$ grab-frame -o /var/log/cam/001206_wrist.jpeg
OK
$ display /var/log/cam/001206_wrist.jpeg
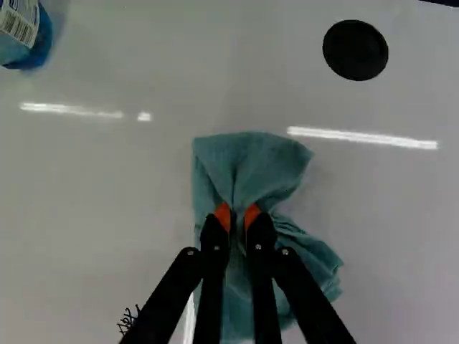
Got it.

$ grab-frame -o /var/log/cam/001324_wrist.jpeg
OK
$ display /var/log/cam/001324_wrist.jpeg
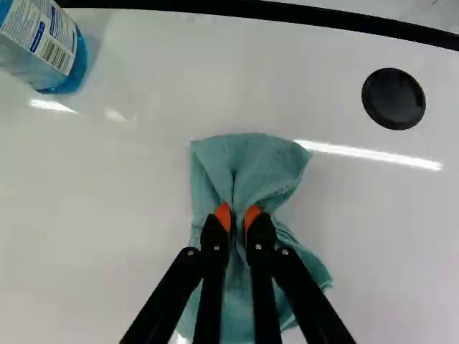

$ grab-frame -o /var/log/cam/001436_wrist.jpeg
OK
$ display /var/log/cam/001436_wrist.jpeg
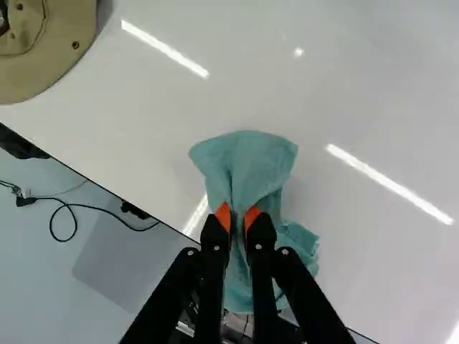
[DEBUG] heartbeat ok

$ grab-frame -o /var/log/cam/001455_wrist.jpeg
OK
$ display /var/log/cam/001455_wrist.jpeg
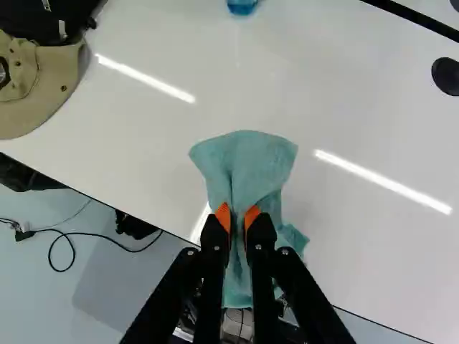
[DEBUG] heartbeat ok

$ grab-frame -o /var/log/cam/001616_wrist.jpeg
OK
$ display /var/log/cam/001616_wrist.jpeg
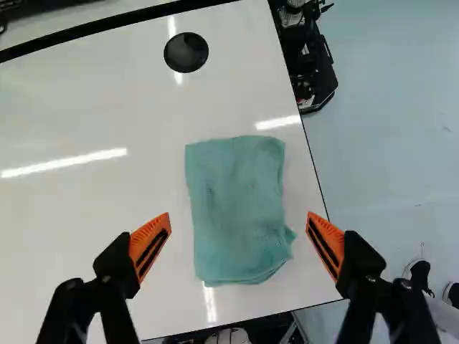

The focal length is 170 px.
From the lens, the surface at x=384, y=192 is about 105.8 cm away.
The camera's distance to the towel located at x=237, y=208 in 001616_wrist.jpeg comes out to 27.4 cm.
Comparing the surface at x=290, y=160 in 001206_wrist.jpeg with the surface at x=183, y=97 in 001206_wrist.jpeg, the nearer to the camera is the surface at x=290, y=160 in 001206_wrist.jpeg.
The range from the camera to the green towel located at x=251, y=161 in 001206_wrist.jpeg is 17.8 cm.
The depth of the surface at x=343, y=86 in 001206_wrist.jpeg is 22.2 cm.
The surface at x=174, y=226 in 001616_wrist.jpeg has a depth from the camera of 29.7 cm.
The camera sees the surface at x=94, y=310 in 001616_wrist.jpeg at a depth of 10.4 cm.
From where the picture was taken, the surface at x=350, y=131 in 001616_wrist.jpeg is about 110.4 cm away.
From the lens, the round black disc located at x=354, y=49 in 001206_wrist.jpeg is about 22.5 cm away.
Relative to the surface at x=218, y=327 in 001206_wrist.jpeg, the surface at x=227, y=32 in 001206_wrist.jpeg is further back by 14.9 cm.
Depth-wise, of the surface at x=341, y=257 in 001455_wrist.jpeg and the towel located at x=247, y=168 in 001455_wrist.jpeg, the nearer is the towel located at x=247, y=168 in 001455_wrist.jpeg.
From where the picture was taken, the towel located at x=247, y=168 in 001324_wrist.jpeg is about 18.3 cm away.
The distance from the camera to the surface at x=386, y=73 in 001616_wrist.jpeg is 115.0 cm.
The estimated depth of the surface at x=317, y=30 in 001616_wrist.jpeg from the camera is 102.5 cm.
